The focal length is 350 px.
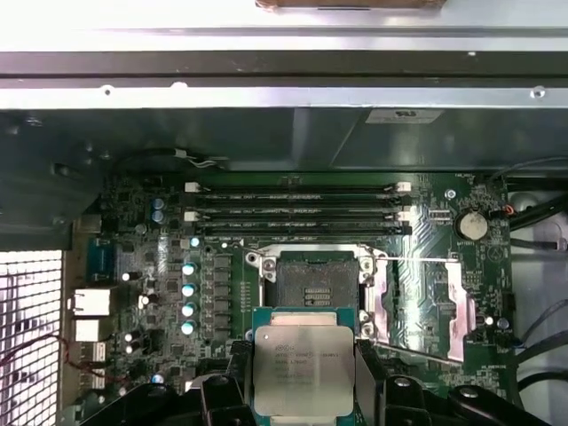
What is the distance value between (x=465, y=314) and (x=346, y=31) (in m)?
0.230

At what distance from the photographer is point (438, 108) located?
0.370 feet

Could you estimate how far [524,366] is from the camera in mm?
263

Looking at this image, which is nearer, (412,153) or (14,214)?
(14,214)

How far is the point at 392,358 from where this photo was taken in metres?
0.249

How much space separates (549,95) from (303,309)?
0.394 ft

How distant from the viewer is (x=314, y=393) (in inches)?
5.85

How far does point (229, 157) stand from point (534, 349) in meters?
0.228

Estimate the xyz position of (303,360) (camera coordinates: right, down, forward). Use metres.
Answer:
(0.009, 0.061, 0.149)

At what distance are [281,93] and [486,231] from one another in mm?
216

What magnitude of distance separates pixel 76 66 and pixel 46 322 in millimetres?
162

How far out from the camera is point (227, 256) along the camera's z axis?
0.252 metres

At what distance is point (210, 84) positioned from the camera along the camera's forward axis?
112 millimetres

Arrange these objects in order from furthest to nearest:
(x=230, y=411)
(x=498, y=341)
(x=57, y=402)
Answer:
(x=498, y=341) > (x=57, y=402) > (x=230, y=411)

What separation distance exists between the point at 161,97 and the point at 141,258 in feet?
0.564

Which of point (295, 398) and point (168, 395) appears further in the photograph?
point (295, 398)

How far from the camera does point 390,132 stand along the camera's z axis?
174 mm

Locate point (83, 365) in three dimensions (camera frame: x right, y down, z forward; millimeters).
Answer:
(-134, 100, 235)

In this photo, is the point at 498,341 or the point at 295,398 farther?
the point at 498,341

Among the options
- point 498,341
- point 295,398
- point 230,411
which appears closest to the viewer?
point 230,411

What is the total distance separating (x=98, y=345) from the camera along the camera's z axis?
23.6cm

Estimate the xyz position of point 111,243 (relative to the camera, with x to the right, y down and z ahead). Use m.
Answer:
(-0.125, 0.020, 0.256)

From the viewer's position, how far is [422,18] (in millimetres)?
285
